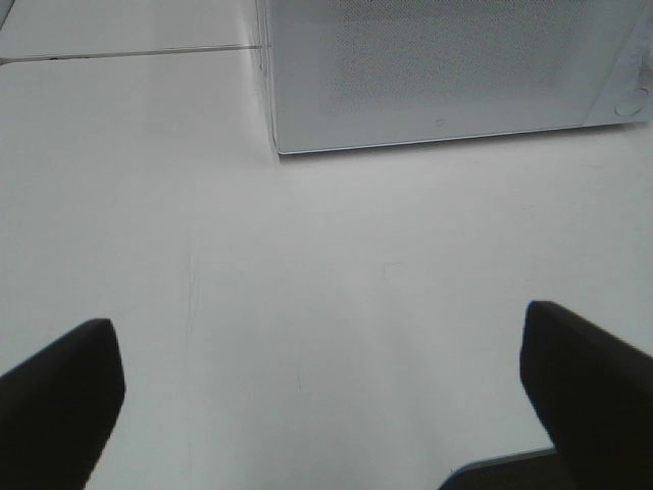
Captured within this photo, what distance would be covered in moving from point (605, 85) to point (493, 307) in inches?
11.48

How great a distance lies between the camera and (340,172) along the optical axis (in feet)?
1.778

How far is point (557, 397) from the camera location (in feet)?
0.351

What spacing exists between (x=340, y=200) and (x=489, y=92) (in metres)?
0.192

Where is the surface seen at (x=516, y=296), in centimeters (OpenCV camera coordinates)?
(16.7, 6.4, 44.0)

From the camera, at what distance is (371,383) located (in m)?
0.387

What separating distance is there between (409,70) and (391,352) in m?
0.266

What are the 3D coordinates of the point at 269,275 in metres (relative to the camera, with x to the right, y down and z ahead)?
(-0.049, 0.047, 0.453)

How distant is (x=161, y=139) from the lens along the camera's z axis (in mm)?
576

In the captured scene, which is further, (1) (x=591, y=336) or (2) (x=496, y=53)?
(2) (x=496, y=53)

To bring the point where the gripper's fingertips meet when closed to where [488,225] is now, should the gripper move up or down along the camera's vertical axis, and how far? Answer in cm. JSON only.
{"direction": "up", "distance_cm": 2.9}

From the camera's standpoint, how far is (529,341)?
0.119m

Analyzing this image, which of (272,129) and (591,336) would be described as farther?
(272,129)

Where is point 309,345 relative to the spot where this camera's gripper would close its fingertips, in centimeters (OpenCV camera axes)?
(-1.2, 6.8, 28.7)

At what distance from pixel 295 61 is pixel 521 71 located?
0.233 metres

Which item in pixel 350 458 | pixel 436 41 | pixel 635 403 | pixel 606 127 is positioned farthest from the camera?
pixel 606 127

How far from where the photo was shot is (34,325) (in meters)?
0.419

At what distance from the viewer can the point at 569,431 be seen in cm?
10.3

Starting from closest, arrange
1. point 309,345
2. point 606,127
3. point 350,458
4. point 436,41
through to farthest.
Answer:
point 350,458
point 309,345
point 436,41
point 606,127

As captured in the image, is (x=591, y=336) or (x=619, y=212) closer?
(x=591, y=336)

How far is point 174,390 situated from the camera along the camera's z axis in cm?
38.3

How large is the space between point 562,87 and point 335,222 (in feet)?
0.928

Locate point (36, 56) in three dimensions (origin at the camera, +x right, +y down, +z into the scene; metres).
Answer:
(-0.389, -0.224, 0.686)

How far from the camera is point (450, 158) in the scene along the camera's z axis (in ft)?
1.826

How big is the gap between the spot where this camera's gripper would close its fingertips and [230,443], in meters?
0.275

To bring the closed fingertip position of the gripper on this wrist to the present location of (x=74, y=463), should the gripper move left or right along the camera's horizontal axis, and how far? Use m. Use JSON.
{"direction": "left", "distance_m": 0.049}

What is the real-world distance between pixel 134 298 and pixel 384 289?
0.711 ft
